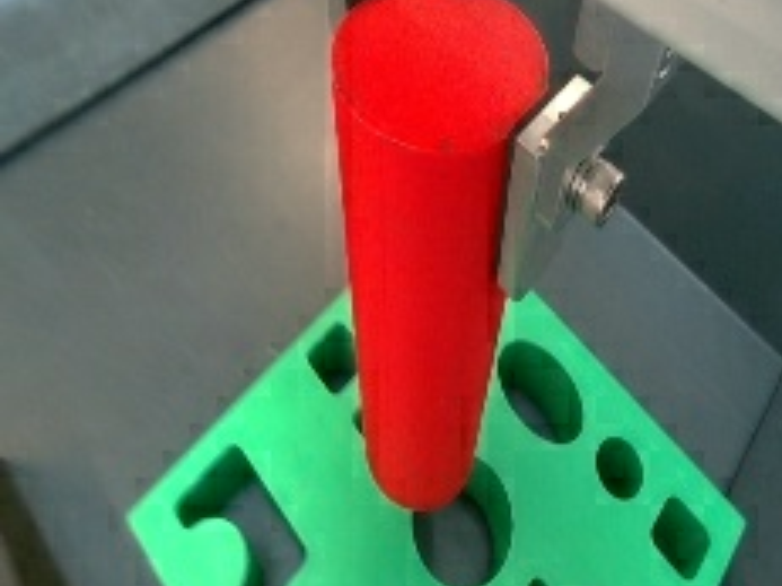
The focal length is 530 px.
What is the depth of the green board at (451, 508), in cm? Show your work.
Actual size ≈ 31.2 cm
Edge pixels: (137, 508), (729, 508)
Apparent size = 729 − 137 = 592 px
Depth = focal length × actual size / apparent size = 530 × 31.2 / 592 = 27.9 cm
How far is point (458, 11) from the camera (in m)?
0.136
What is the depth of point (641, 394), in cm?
36.6
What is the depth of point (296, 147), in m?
0.427
